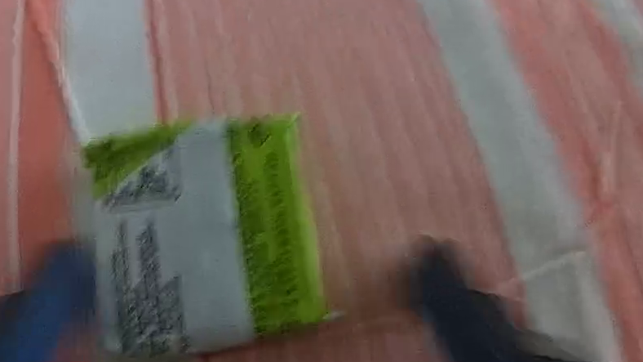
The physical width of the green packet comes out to 0.05 metres.
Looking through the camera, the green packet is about 0.11 metres away.
